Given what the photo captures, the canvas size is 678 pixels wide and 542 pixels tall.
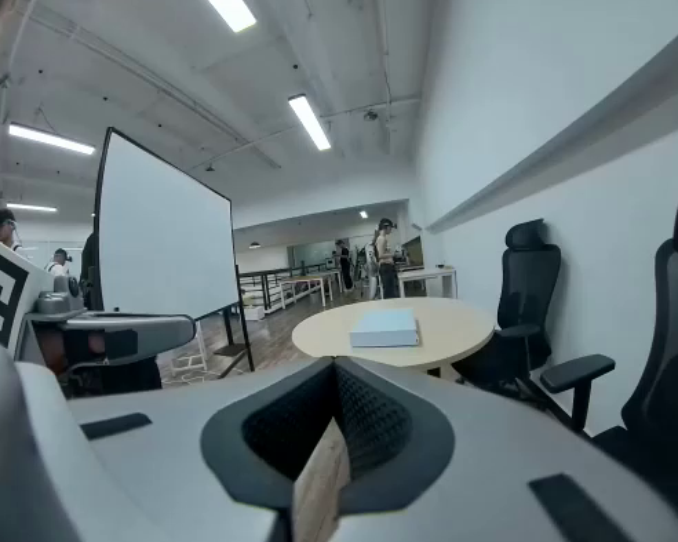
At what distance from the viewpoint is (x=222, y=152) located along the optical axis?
3.572 meters

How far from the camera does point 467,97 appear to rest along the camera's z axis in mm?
1097

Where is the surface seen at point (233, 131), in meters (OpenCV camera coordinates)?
(-1.775, -2.332, 2.803)

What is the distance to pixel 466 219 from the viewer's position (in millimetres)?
2057

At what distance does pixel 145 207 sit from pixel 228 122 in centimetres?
287.4

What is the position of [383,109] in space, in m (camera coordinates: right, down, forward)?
(0.688, -2.379, 2.529)

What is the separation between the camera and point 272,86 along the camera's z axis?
2060mm

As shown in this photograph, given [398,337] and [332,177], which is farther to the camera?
[332,177]

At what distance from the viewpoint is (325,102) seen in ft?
7.556

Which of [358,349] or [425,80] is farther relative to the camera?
[425,80]

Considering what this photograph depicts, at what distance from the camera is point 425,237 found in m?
3.734

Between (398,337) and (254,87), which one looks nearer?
(398,337)

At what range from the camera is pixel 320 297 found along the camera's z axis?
19.238 ft

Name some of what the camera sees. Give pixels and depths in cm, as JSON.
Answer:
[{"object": "round table", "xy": [473, 319], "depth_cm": 82.8}, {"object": "pale folder", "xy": [386, 327], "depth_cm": 74.0}]

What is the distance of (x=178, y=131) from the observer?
2.580 metres

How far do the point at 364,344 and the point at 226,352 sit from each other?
2484 mm

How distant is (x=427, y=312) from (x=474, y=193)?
112.3 centimetres

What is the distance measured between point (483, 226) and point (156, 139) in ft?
16.917
